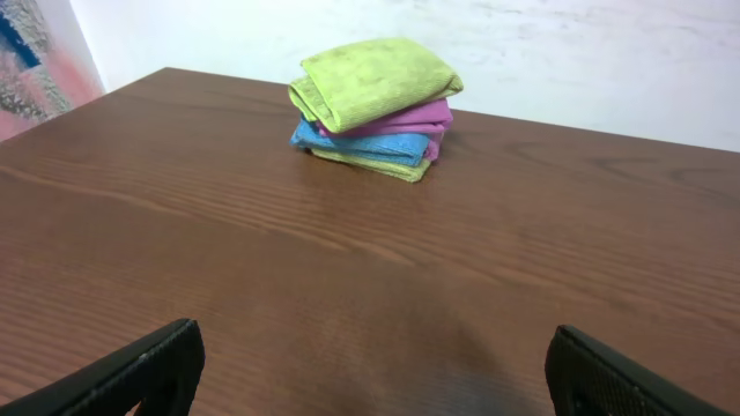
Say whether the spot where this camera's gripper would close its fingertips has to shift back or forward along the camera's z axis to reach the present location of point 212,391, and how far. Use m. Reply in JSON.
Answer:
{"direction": "forward", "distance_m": 0.139}

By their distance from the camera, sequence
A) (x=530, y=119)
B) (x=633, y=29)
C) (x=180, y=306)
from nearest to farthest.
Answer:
(x=180, y=306), (x=633, y=29), (x=530, y=119)

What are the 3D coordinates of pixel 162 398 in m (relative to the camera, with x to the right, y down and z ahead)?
(-0.046, 0.042, 0.082)

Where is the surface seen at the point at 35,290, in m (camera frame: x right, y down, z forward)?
(-0.261, 0.063, 0.288)

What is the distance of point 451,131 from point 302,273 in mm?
326

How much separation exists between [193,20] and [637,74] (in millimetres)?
730

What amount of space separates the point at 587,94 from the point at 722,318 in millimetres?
384

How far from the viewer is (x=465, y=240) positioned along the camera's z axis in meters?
0.355

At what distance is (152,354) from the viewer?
0.246ft

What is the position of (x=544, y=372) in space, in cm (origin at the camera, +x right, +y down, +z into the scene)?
(11.7, 11.2, 25.4)

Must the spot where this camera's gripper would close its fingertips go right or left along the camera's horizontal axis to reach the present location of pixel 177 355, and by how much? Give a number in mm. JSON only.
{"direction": "left", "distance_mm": 43}

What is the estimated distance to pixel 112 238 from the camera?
33.5 centimetres

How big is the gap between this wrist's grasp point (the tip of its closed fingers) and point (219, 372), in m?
0.193

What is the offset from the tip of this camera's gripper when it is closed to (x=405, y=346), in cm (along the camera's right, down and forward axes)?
(2.4, 6.4, 17.1)

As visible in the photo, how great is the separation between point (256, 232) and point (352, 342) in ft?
0.478

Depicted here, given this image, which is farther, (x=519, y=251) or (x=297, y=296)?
(x=519, y=251)

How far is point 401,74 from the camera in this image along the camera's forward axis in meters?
0.393

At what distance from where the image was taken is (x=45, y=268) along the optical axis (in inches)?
11.99

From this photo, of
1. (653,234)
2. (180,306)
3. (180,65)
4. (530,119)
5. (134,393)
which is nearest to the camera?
(134,393)

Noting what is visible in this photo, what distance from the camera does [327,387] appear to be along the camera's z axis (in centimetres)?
24.0

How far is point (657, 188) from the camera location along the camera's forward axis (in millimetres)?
444

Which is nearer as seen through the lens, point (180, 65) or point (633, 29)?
point (633, 29)

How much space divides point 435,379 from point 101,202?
0.359 metres

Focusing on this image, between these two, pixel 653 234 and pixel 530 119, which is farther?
pixel 530 119

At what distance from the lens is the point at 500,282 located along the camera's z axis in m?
0.316

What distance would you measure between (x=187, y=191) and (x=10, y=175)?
19.8cm

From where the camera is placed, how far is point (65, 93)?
29.05 inches
